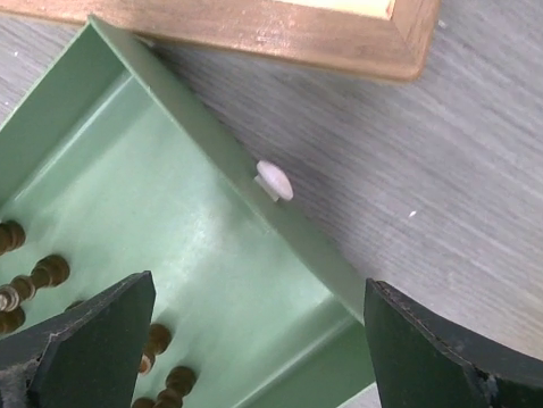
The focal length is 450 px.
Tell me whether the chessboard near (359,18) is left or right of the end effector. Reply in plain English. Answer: right
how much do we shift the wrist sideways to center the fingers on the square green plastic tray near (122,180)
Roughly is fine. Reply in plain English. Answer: That's 0.07 m left.
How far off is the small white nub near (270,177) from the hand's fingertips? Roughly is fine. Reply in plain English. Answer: Roughly 0.06 m.
